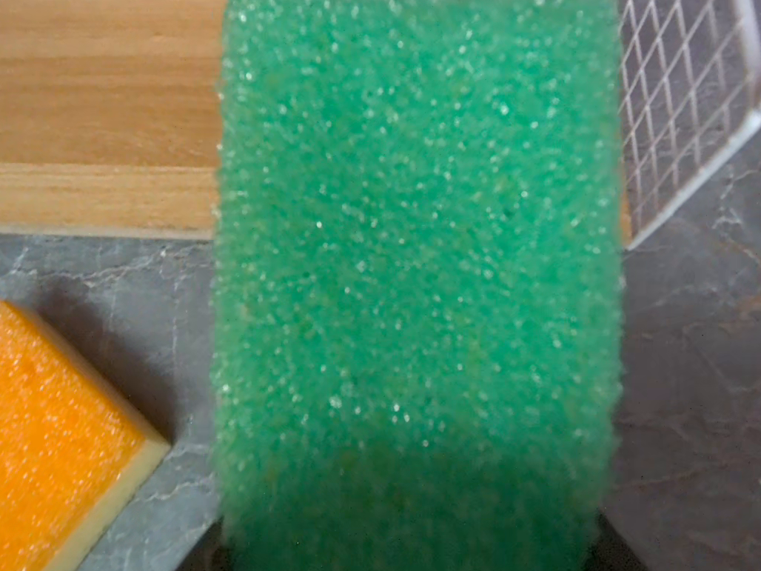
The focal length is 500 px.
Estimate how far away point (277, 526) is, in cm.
7.8
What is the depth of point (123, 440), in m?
0.141
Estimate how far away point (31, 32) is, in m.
0.199
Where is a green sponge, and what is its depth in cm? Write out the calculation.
Position in the image: (417, 305)
Edge pixels: (215, 331), (619, 331)
Size in the image = 619 − 215 = 404 px
True size ≈ 6.5 cm
Depth = focal length × true size ÷ size in the image = 500 × 6.5 ÷ 404 = 8.0 cm
